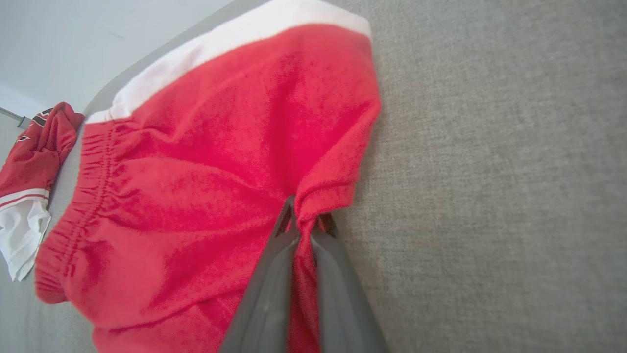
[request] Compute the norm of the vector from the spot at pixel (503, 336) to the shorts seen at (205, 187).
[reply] 131 millimeters
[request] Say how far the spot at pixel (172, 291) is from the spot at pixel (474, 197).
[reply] 137 millimeters
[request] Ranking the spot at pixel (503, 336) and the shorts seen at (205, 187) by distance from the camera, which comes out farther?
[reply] The shorts seen at (205, 187)
